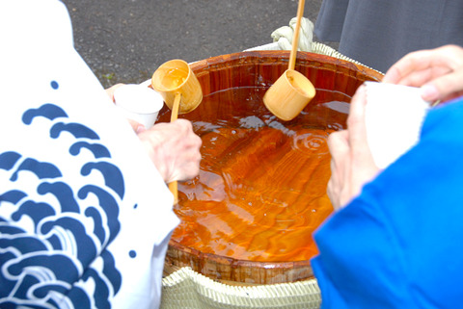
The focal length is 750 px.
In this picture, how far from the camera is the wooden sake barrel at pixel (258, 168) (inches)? around 60.0 in
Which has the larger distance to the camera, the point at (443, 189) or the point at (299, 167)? the point at (299, 167)
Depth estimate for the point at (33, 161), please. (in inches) around 44.1 in
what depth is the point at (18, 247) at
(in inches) around 42.8 in
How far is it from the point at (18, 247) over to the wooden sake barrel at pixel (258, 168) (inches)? around 22.8 in
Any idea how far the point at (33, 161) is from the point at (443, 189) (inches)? around 23.4 in
